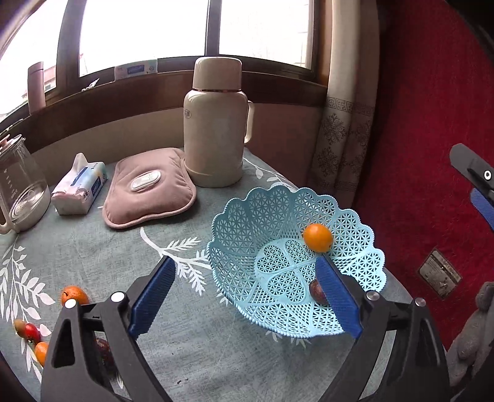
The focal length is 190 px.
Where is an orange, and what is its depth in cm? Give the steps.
Position in the image: (318, 237)
Edge pixels: (311, 250), (324, 225)
Apparent size = √((324 - 311)² + (250 - 225)²) = 28 px
Real size ≈ 3.7 cm
Distance from the camera = focal length × real size / apparent size = 190 × 3.7 / 28 = 25.1 cm
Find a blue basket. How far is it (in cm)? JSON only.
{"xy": [261, 260], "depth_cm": 23.8}
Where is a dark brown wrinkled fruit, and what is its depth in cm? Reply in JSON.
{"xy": [314, 288], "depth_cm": 19.0}
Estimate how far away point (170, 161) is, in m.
0.335
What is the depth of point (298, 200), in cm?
27.9
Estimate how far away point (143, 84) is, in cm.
38.6
